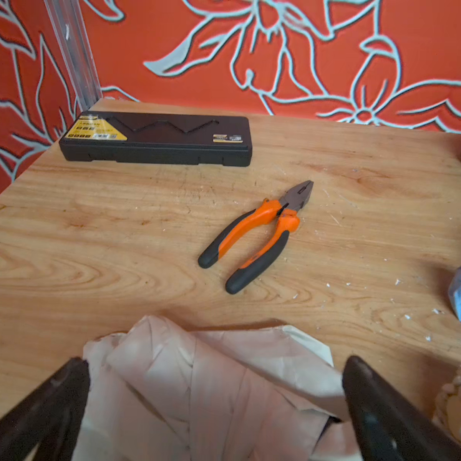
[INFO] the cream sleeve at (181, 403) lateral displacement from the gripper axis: Left: 1.7 centimeters
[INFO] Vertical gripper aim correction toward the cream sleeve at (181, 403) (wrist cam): Down
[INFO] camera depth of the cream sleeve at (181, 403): 12.8 centimeters
